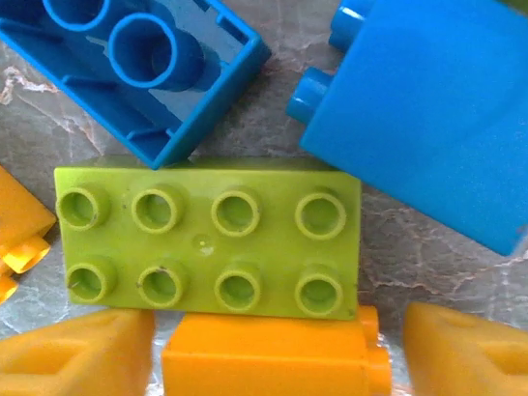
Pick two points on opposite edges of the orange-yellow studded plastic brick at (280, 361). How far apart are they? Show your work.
True size ≈ 4.2 cm
Opposite edges: (161, 361), (389, 361)
Apparent size = 389 − 161 = 228 px
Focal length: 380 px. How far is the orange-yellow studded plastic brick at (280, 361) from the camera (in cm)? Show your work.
Distance from the camera = focal length × true size / apparent size = 380 × 4.2 / 228 = 7.0 cm
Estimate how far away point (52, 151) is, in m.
0.098
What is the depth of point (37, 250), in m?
0.094
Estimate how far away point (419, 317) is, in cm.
8.1
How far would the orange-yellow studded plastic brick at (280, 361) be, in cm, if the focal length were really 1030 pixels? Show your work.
Distance from the camera = focal length × true size / apparent size = 1030 × 4.2 / 228 = 19.0 cm
